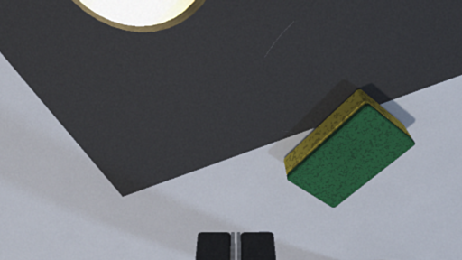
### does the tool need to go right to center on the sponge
Yes.

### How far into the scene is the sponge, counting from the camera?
It's roughly 31.7 cm from the lens.

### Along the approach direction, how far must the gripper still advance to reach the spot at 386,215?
The spot at 386,215: 19.1 cm.

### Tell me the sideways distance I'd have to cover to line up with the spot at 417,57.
Should be 13.6 cm right.

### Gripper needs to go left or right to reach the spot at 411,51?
For the spot at 411,51, it's right.

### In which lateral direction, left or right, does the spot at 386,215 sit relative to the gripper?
Right, that's it.

